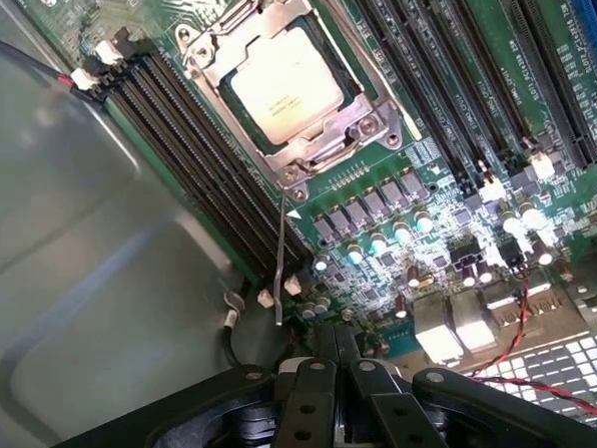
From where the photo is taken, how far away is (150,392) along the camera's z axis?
0.554 ft

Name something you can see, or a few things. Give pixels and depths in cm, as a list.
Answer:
- motherboard [454,101]: 17.3 cm

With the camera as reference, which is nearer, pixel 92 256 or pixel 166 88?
pixel 92 256

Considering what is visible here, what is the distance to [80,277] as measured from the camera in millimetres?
163

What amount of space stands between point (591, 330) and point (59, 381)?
0.735 ft

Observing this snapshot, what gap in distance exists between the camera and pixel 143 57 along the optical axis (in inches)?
7.45

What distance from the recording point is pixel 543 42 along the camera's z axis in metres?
0.153

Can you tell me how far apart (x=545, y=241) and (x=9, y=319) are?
23.6 cm

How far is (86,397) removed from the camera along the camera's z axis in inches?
5.72

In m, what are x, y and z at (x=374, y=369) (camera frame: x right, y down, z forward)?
(0.021, 0.040, 0.108)

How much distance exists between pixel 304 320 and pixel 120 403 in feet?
0.415

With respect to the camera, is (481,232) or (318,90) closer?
(318,90)

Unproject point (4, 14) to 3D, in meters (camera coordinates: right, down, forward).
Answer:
(-0.141, -0.100, 0.190)

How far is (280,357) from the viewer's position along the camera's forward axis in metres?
0.240

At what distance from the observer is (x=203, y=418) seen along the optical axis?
3.44 inches

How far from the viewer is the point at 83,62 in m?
0.204

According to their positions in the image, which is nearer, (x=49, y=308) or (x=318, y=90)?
(x=49, y=308)

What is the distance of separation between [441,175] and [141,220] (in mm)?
154
